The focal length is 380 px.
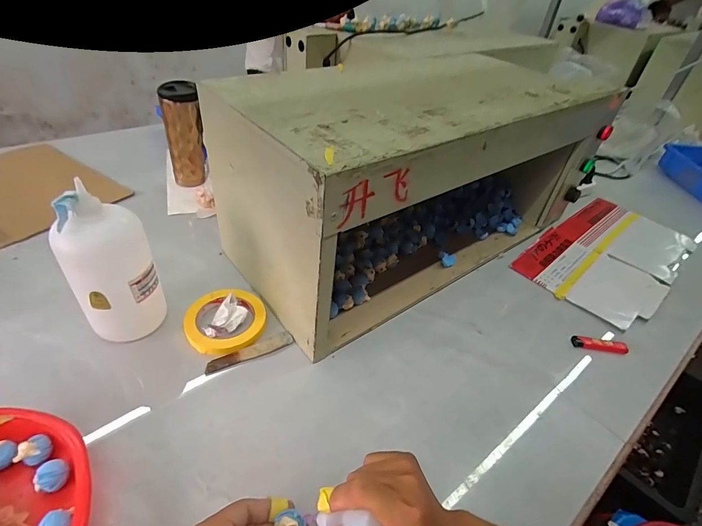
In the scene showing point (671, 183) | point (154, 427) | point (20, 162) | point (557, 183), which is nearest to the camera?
point (154, 427)

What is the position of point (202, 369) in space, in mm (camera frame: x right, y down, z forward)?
(-190, 136, 488)

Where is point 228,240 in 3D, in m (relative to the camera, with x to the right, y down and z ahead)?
(-0.200, -0.036, 0.625)

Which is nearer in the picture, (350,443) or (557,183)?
(350,443)

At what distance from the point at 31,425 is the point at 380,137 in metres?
0.472

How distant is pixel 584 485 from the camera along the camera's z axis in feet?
1.417

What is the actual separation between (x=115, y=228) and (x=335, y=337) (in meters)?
0.300

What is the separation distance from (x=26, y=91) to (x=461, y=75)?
1908mm

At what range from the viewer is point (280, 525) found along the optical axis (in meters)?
0.338

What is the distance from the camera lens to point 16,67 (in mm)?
1580

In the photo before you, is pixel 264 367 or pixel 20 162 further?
pixel 20 162

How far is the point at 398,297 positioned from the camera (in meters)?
0.607

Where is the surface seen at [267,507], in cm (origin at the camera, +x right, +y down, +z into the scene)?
(-7.8, 22.7, 35.6)

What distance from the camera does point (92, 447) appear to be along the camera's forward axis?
1.284 ft

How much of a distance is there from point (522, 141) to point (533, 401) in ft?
1.147

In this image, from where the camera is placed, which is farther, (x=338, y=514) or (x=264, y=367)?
(x=264, y=367)

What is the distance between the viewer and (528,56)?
91.2cm

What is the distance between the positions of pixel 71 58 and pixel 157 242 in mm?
1608

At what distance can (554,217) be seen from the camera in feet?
2.595

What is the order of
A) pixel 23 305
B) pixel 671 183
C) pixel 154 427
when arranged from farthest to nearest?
1. pixel 671 183
2. pixel 23 305
3. pixel 154 427

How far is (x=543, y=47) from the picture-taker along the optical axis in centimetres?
96.0

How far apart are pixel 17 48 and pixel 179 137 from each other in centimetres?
148.0

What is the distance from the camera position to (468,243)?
2.437 ft
